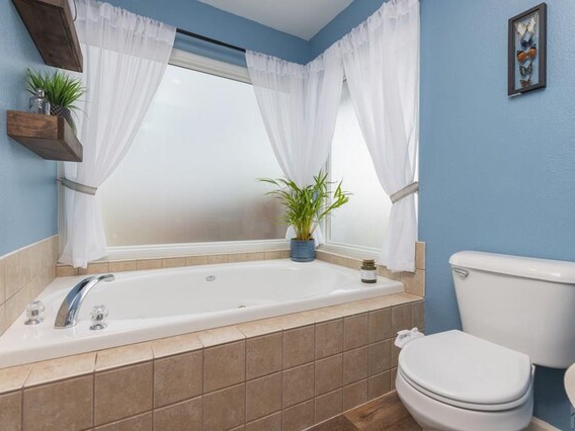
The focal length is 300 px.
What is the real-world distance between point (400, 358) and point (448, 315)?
695 millimetres

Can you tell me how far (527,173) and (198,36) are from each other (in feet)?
7.56

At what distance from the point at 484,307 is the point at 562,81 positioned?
1.01m

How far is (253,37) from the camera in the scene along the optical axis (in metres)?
2.51

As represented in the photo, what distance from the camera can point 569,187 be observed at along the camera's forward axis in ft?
3.99

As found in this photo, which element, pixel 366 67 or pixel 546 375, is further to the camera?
pixel 366 67

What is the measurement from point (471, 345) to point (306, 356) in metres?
0.71

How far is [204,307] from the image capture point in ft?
7.14

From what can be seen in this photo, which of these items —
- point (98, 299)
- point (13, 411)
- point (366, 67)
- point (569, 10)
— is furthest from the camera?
point (366, 67)

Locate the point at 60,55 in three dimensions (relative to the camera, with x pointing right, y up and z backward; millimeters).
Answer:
(-1193, 841, -1550)

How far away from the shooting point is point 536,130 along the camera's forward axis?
1.32 meters

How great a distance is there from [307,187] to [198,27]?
1.50 meters

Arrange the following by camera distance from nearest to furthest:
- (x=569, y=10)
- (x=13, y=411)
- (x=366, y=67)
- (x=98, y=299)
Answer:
(x=13, y=411), (x=569, y=10), (x=98, y=299), (x=366, y=67)

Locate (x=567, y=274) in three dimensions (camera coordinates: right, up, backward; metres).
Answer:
(1.02, -0.22, -1.09)

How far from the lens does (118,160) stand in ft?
6.37

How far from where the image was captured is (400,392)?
1103 millimetres

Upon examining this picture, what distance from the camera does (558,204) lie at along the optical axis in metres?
1.25

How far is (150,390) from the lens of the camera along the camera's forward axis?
1.05 metres

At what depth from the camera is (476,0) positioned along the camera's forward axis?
5.05ft

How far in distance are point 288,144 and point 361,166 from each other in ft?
2.25

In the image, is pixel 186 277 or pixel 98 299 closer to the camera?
pixel 98 299

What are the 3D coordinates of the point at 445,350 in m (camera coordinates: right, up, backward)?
(0.65, -0.56, -1.22)

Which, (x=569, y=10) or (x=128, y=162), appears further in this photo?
(x=128, y=162)
